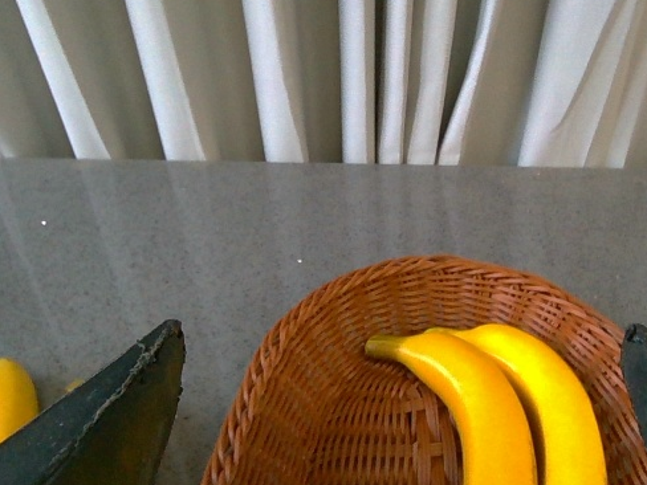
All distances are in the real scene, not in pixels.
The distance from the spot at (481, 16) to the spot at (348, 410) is 41.1cm.
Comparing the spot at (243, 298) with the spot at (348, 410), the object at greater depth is the spot at (243, 298).
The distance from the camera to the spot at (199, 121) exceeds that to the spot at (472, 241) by 15.8cm.
